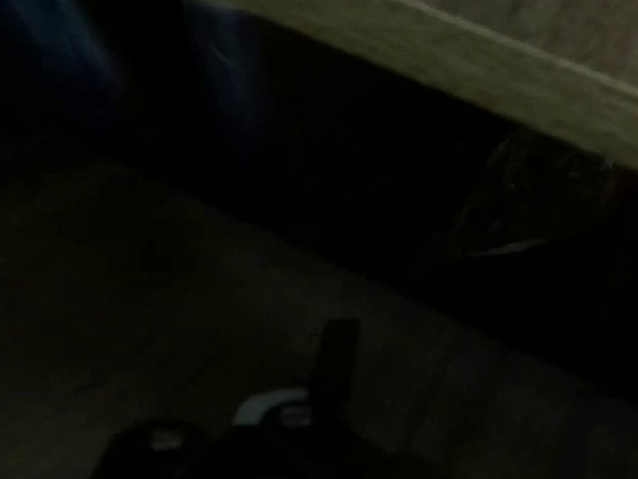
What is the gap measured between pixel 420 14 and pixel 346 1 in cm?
1.5

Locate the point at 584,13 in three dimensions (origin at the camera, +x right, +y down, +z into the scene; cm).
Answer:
(4.5, -3.8, 12.4)

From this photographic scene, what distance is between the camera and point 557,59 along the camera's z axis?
12.0cm

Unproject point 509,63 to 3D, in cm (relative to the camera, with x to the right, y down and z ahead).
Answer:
(3.3, -3.0, 12.6)

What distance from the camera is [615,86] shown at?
118 millimetres

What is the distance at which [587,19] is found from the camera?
4.86 inches

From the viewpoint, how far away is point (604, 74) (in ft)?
0.388

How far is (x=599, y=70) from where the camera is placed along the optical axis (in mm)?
119

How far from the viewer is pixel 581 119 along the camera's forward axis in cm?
12.7

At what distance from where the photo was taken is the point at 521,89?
129 mm

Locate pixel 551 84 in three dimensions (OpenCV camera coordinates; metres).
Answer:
(0.040, -0.026, 0.124)

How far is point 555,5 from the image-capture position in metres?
0.125

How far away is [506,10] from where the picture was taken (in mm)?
126
